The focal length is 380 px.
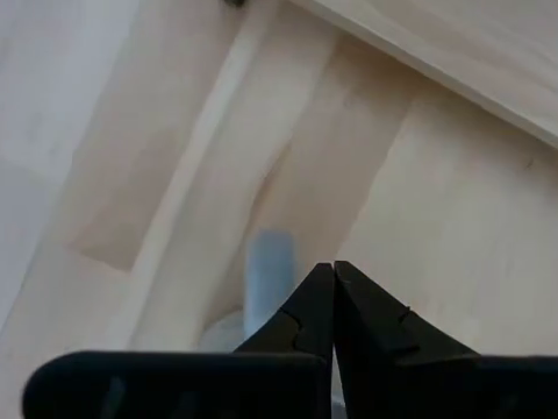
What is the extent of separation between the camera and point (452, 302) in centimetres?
19.7

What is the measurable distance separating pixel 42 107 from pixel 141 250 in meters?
0.081

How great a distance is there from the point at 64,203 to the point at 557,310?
264mm

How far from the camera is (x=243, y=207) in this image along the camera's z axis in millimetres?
189

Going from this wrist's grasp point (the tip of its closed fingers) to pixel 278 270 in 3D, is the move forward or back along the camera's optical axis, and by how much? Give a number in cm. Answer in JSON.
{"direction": "forward", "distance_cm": 8.1}

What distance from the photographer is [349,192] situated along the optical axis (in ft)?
0.626

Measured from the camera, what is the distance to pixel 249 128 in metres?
0.188

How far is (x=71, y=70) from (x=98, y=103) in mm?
19

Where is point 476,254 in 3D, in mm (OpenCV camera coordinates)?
(106, 24, 195)

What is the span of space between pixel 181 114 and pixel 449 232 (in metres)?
0.149

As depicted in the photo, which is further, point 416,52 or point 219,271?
point 219,271

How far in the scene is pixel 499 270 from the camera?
0.197 m

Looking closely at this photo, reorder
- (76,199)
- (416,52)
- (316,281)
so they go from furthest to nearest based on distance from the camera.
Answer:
(76,199), (416,52), (316,281)

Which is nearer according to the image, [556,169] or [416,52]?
[416,52]

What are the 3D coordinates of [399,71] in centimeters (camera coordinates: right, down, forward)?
(6.1, -7.0, 18.7)

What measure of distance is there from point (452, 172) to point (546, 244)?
6.8 centimetres

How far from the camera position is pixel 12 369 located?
0.622 ft

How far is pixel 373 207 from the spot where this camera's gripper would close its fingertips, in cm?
9.2

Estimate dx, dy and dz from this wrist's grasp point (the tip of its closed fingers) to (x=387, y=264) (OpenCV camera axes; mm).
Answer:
(41, 9, 85)

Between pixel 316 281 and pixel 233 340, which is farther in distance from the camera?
pixel 233 340

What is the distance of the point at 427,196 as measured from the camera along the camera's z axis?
19.2cm

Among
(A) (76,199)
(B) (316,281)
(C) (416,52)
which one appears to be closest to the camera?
(B) (316,281)

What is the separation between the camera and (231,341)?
0.193 metres

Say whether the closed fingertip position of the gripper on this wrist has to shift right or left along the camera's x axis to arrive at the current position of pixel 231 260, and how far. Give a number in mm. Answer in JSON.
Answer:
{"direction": "left", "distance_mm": 39}

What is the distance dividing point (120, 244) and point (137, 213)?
0.058ft

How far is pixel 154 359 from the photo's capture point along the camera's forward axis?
1.43 inches

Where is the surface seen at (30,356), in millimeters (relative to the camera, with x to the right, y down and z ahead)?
(-122, 72, 189)
